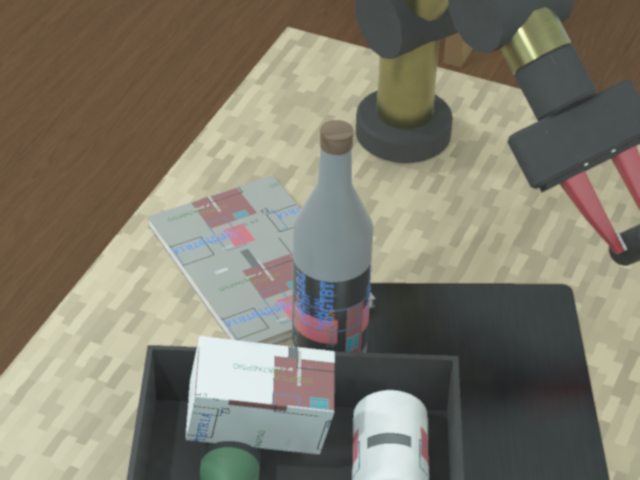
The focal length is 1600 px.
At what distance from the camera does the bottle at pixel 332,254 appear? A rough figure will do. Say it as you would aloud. one hundred forty-eight centimetres
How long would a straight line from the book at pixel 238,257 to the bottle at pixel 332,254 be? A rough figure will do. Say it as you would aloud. twenty-seven centimetres
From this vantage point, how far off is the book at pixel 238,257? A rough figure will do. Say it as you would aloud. one hundred seventy-three centimetres
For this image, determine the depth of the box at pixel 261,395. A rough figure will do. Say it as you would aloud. one hundred forty-three centimetres
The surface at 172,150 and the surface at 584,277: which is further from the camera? the surface at 172,150
